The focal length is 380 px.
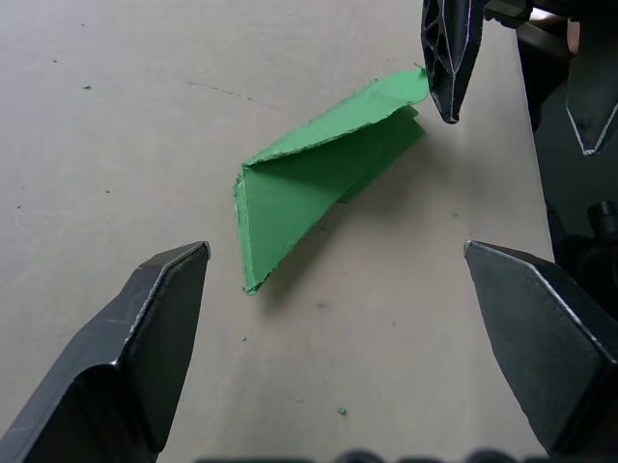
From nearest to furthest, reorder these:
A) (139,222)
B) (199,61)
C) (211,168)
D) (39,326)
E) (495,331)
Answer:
1. (495,331)
2. (39,326)
3. (139,222)
4. (211,168)
5. (199,61)

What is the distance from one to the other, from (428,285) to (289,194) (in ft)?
0.237

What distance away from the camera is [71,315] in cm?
12.0

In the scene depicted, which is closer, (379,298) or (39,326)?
(39,326)

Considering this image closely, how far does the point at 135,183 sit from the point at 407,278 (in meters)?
0.119

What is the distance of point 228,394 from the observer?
0.396ft

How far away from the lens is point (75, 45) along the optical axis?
0.582ft

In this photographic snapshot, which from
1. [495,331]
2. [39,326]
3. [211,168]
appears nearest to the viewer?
[495,331]

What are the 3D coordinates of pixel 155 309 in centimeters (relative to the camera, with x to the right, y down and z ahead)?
(-2.6, 1.4, 6.6)

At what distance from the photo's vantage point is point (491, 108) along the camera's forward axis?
0.813 ft

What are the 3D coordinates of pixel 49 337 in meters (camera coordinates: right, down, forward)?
(-0.079, 0.033, 0.115)

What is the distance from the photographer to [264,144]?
0.179 metres

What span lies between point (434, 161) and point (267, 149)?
0.316ft

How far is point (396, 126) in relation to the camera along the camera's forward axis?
7.96 inches

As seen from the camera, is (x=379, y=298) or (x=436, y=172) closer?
(x=379, y=298)

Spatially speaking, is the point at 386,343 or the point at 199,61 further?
the point at 199,61

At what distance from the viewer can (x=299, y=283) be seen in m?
0.149

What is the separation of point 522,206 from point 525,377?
16.0 cm

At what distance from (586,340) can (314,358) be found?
0.297ft

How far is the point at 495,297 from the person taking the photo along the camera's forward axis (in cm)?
8.8

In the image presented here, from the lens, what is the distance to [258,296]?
0.141m

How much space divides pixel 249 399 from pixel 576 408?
0.091m

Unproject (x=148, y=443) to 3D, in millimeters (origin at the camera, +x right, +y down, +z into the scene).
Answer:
(-28, 37, 66)
